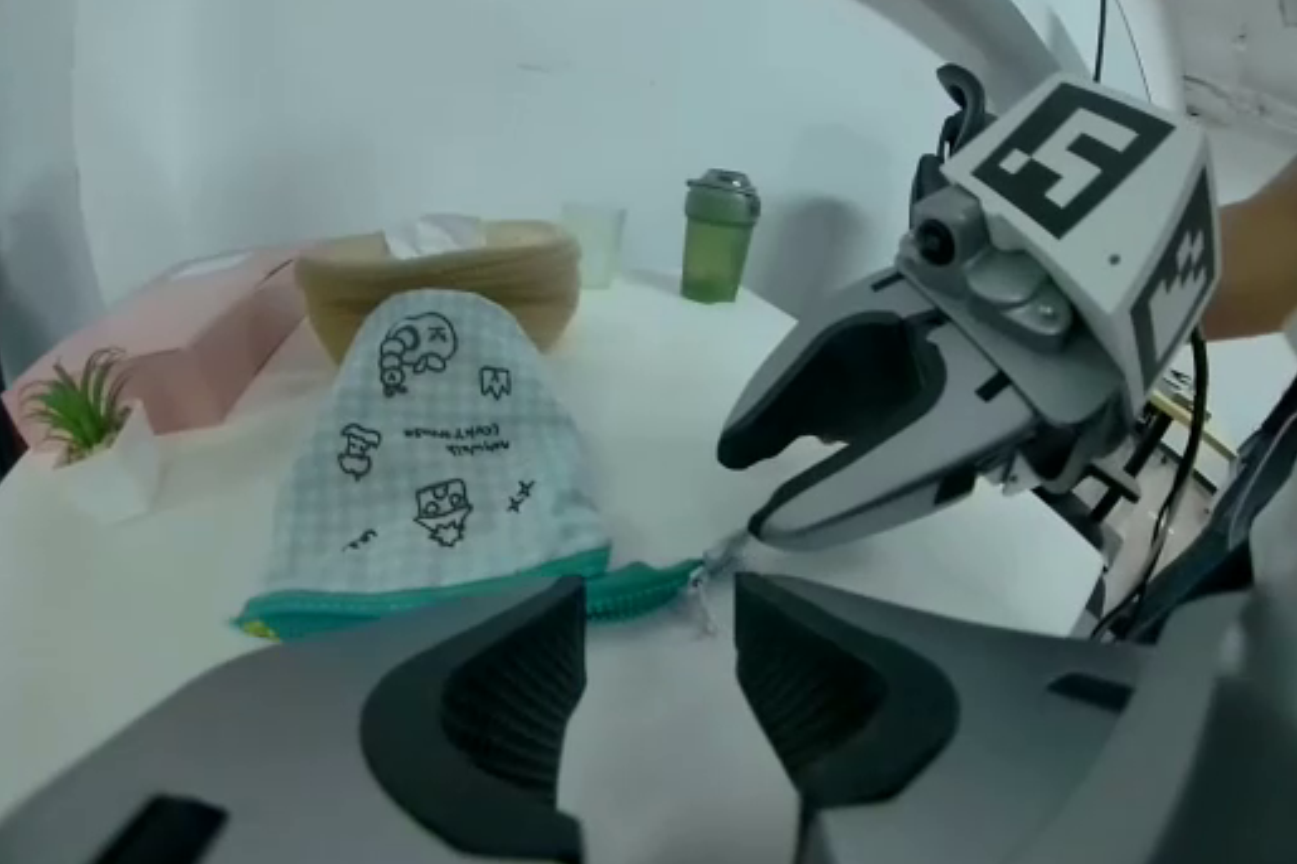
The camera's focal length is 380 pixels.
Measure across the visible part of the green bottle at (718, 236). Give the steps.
Actual span ≈ 7.2 cm
Opposite edges: (686, 234), (749, 238)
Span in pixels = √((749 - 686)² + (238 - 234)²) = 63 px
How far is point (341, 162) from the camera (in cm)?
39.1
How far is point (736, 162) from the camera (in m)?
0.594
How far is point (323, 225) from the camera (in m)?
0.423
